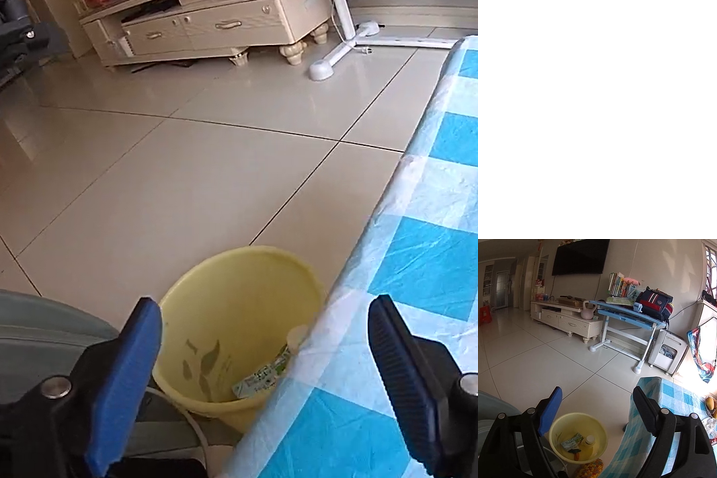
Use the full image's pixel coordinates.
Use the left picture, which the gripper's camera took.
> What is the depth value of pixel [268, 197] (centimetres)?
About 98.8 centimetres.
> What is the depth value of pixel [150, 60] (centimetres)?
About 206.2 centimetres.
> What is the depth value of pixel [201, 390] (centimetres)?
About 54.0 centimetres.
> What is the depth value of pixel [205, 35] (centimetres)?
About 162.4 centimetres.
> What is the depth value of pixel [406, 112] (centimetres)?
About 100.5 centimetres.
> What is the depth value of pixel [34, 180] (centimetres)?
About 170.9 centimetres.
